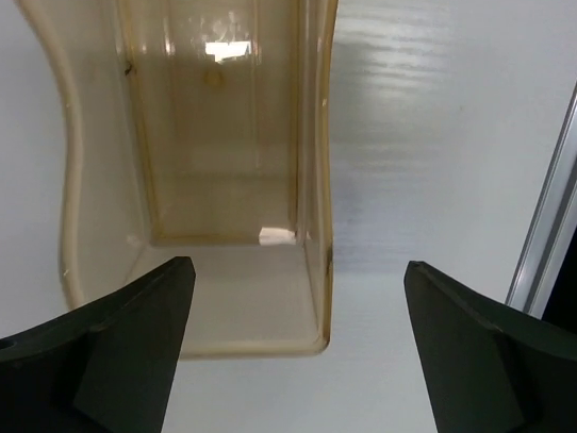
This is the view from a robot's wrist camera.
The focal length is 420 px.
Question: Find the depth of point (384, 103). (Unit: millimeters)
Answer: approx. 163 millimeters

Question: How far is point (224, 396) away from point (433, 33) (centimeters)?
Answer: approx. 20.6 centimeters

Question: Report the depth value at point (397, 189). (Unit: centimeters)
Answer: approx. 18.0 centimeters

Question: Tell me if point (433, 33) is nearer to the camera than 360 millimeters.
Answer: yes

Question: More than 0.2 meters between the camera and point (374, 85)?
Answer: no

